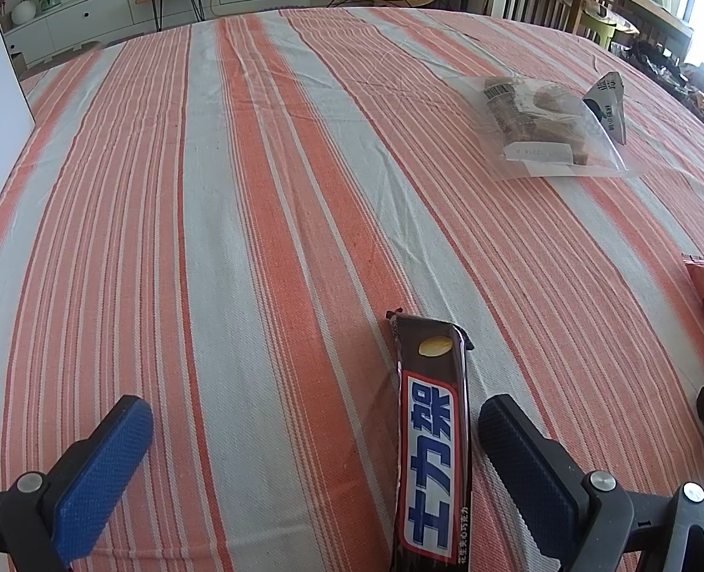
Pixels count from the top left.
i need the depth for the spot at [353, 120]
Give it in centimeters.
20.9 centimeters

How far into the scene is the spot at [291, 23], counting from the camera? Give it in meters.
0.335 meters

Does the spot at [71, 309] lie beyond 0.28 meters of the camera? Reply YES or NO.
NO

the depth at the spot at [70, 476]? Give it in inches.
2.3 inches

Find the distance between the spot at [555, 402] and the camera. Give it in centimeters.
11.6 centimeters

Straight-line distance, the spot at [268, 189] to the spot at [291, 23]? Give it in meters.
0.289 meters

